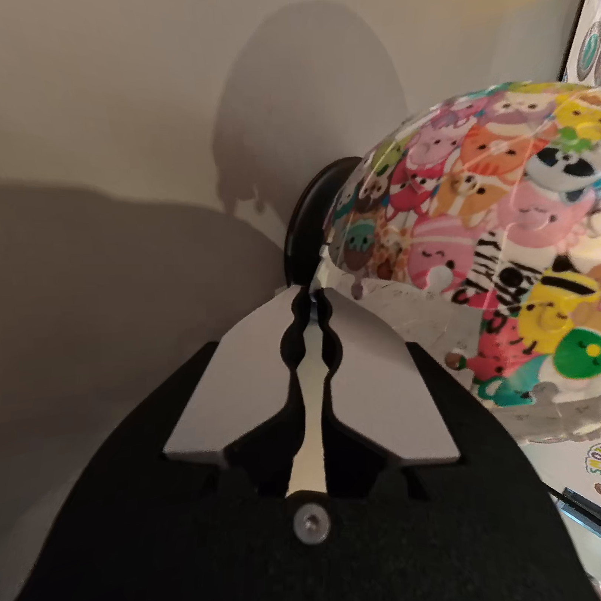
**what is distance of the point at (523,400) to the camera**
2.7in, roughly.

**how far away is the point at (189,24) from the camera in this shot**
Close to 3.8in.

**does the point at (519,218) sit closer to the lens than the point at (379,160) does
Yes or no?**
yes

**Distance from camera to the point at (293,120): does it exceed 7in? Yes or no?**
no

**How far is the point at (304,526) from where the picture was taken?**
Around 1.9in.

**If you stretched a string from the point at (385,128) straight to the point at (293,120), how long would it be?**
Roughly 2.5in in a straight line.

